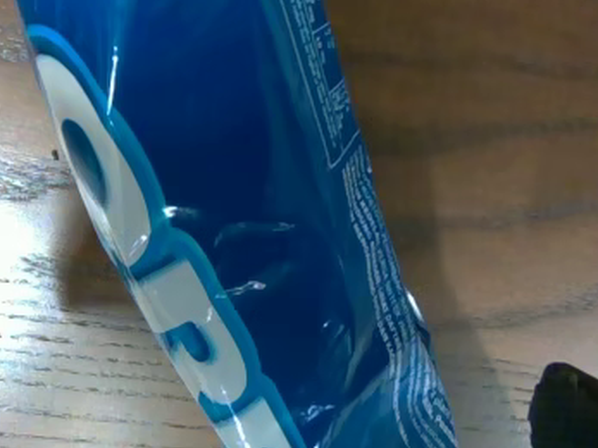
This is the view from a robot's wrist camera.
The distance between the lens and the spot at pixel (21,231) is 10.7cm.
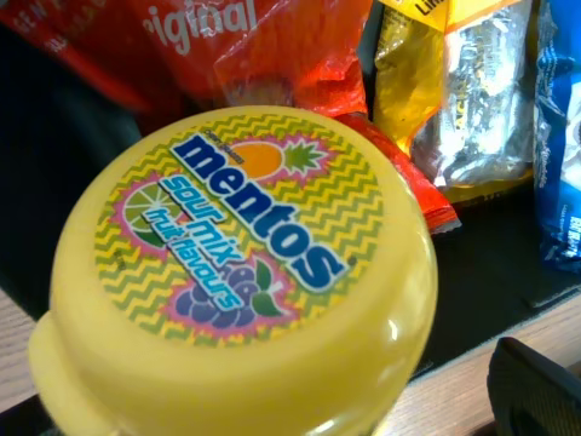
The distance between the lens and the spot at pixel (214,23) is 8.5cm.
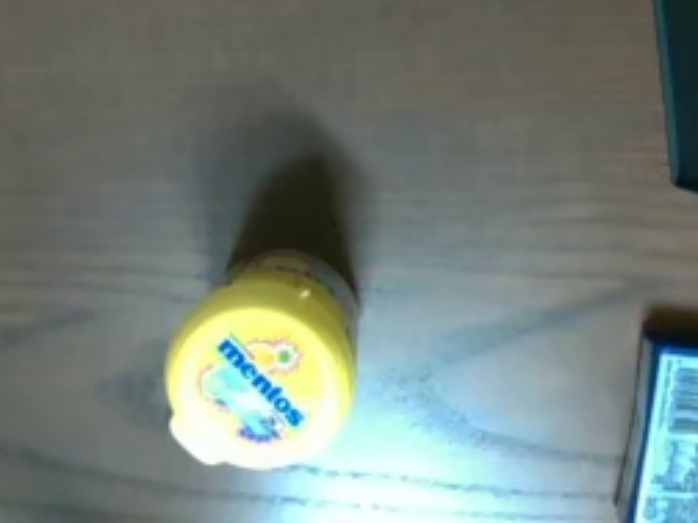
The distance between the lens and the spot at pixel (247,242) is 34.9cm.
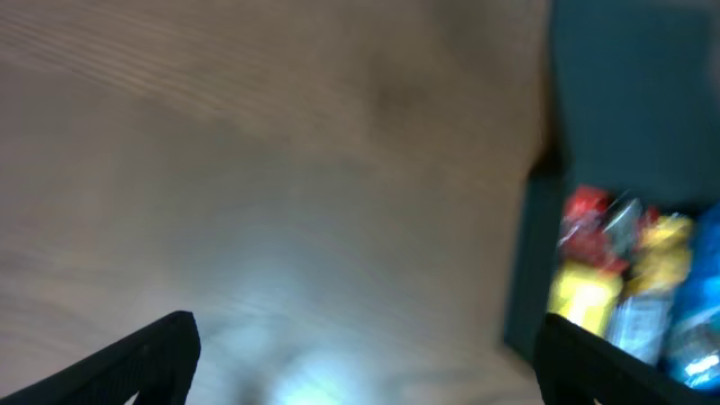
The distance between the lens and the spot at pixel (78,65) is 36.5cm.
